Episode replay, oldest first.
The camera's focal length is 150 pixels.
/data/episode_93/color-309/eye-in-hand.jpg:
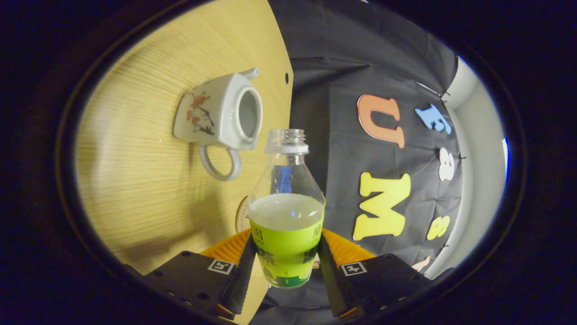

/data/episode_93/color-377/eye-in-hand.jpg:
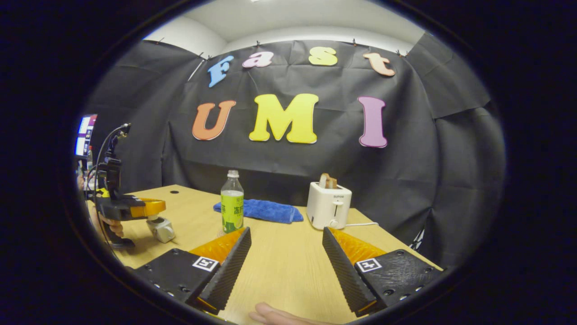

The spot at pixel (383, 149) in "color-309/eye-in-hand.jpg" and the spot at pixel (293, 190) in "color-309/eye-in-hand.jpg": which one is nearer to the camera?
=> the spot at pixel (293, 190) in "color-309/eye-in-hand.jpg"
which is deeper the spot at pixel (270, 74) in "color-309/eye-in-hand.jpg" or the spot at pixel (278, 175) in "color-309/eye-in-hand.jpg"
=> the spot at pixel (270, 74) in "color-309/eye-in-hand.jpg"
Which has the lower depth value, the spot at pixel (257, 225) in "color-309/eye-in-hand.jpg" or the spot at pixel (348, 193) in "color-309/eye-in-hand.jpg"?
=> the spot at pixel (257, 225) in "color-309/eye-in-hand.jpg"
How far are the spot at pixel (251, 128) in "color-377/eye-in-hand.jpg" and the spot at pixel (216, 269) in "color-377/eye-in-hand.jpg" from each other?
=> 31.6 in
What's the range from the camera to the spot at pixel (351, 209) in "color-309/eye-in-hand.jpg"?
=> 23.2 in
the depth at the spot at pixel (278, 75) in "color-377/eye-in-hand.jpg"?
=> 28.7 in
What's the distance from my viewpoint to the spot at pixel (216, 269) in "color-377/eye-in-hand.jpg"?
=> 2.4 in
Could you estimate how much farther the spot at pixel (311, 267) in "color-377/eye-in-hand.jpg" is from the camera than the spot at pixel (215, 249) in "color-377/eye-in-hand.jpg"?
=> 6.8 in
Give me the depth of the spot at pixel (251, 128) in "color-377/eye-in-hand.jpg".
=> 30.1 in
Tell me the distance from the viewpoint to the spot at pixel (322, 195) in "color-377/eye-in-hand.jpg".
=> 18.3 in
